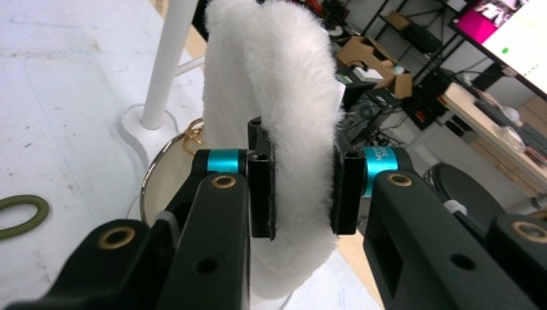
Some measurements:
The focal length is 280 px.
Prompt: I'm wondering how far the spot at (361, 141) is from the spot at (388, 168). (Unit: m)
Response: 1.773 m

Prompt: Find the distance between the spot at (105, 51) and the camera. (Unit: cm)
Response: 36.0 cm

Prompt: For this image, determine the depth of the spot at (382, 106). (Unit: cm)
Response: 154.5 cm

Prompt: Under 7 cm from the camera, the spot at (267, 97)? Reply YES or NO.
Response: NO

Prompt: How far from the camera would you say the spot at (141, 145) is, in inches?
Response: 11.0 in

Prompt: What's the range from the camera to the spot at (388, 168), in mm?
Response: 87 mm

